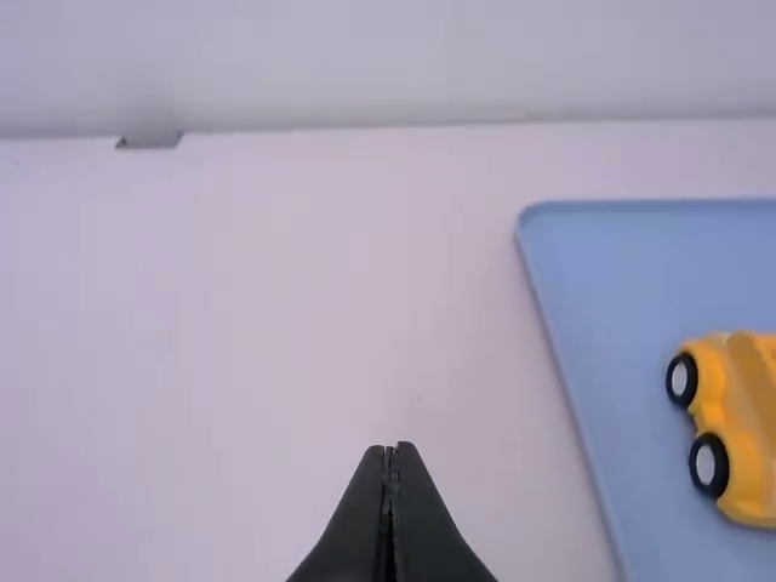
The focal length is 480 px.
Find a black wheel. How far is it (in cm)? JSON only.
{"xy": [709, 463], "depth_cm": 21.8}
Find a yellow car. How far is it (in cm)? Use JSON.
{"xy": [720, 376], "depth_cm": 23.2}
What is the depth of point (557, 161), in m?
0.441
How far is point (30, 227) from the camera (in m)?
0.374
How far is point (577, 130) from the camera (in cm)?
48.6
